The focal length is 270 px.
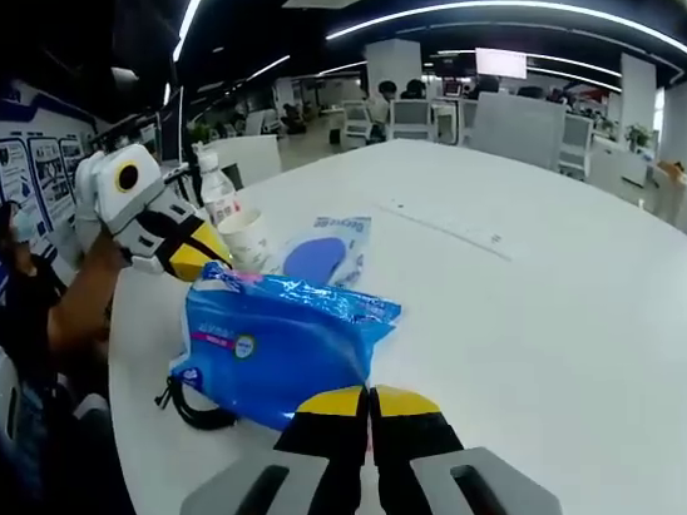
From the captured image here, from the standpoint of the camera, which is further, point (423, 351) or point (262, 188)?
point (262, 188)

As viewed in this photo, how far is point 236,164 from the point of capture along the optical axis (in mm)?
1881

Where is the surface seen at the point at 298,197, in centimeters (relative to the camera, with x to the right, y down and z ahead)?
(-10.8, -14.6, 62.7)

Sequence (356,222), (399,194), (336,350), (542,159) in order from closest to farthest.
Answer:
(336,350) → (356,222) → (399,194) → (542,159)

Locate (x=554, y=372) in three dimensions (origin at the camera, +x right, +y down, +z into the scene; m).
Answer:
(0.206, 0.112, 0.181)

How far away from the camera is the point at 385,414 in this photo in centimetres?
8.1

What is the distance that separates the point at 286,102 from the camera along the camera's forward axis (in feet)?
15.802

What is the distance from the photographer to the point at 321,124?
4.901 meters

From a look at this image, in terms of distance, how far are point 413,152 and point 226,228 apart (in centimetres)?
73.8

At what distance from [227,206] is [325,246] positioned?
0.171 m

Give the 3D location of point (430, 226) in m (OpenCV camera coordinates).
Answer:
(0.147, -0.054, 0.433)

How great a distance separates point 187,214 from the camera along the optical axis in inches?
8.29

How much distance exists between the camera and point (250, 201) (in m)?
0.676

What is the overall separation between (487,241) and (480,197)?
0.601ft

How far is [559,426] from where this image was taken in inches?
5.36

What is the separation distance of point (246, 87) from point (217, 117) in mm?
861

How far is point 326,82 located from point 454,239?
553.7 cm

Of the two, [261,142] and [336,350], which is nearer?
[336,350]

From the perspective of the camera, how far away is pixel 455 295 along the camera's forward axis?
0.295 meters

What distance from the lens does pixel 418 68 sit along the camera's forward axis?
3784 millimetres

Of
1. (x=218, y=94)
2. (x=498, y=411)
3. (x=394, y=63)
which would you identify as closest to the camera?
(x=498, y=411)

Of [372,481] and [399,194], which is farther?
[399,194]

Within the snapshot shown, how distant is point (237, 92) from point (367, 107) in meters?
3.372
